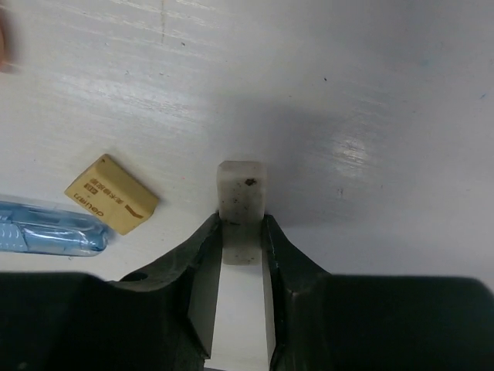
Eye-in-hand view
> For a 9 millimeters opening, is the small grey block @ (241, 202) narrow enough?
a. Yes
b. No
b.
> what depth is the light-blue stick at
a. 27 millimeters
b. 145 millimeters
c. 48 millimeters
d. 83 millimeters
b.
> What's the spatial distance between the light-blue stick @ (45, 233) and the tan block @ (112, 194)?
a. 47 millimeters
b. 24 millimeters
a.
